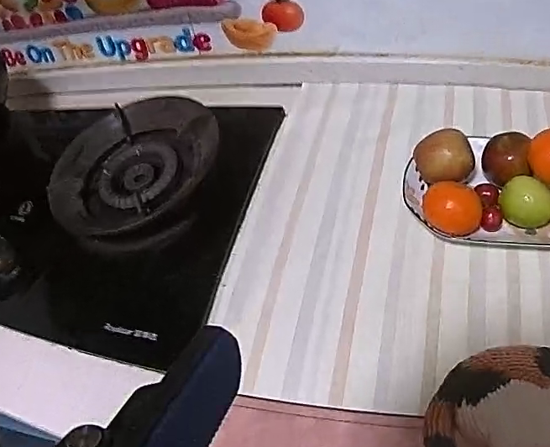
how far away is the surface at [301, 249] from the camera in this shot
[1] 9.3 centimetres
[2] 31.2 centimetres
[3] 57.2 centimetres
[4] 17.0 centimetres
3
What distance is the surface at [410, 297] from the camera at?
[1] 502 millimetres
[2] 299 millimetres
1
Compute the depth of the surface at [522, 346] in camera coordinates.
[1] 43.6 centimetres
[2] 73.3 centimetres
1
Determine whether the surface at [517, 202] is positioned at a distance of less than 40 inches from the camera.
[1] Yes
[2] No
1
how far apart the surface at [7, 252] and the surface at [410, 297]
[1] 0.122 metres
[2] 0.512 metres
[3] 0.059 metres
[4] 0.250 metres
2
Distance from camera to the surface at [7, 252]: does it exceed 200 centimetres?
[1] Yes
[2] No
2
